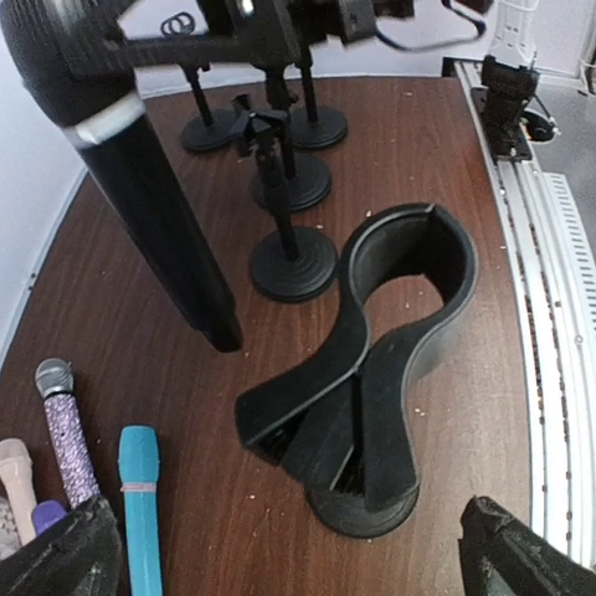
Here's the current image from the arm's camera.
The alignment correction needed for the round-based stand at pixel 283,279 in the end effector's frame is 0.007 m to the left and 0.085 m down.
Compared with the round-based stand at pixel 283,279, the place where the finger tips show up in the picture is lower.
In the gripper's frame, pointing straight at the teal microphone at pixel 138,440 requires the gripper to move down.
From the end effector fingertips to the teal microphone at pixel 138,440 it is 0.360 m.
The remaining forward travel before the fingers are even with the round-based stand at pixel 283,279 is 0.405 m.
